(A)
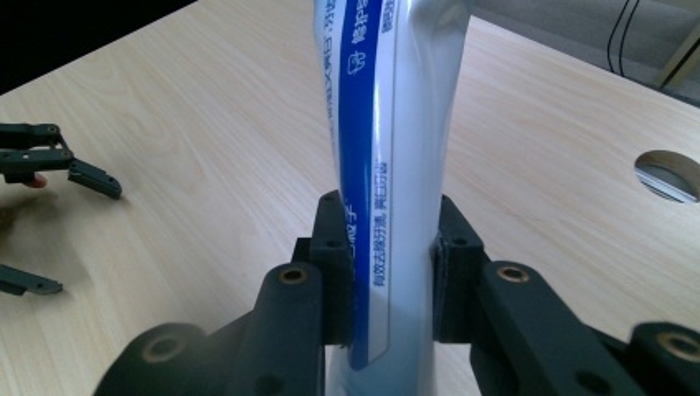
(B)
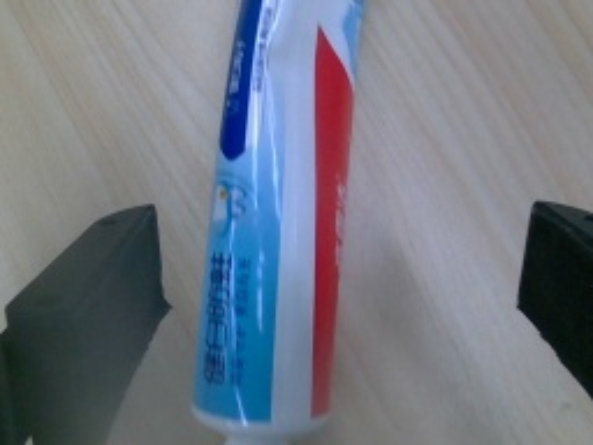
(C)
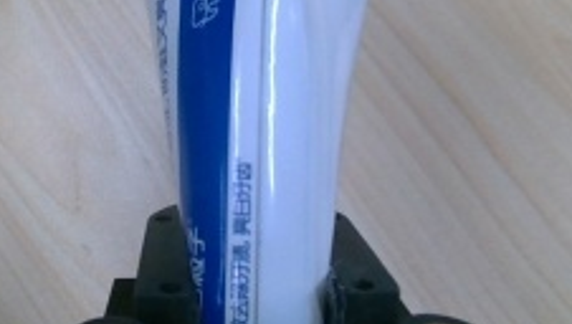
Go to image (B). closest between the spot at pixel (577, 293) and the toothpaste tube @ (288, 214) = spot at pixel (577, 293)
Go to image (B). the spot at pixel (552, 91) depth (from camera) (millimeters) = 170
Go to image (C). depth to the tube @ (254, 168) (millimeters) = 79
